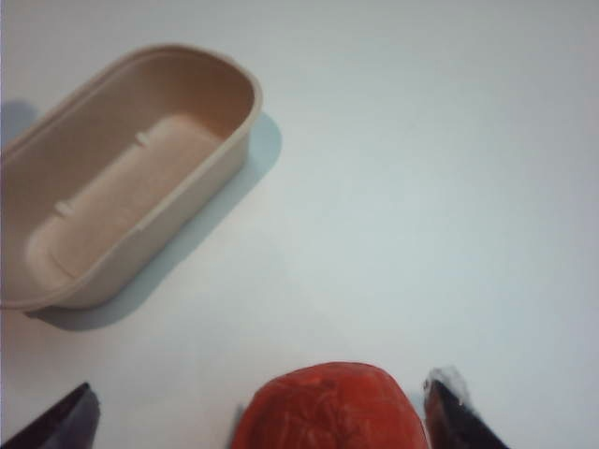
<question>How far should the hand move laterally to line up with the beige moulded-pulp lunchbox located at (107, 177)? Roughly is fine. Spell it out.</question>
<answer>left one hundred thirty-one millimetres</answer>
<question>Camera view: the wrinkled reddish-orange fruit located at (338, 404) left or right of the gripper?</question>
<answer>right</answer>
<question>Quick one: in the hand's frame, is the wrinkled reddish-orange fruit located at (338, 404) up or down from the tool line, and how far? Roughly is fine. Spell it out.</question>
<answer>down forty-one millimetres</answer>
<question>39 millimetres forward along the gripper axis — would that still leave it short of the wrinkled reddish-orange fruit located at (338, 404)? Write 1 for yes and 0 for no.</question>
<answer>0</answer>
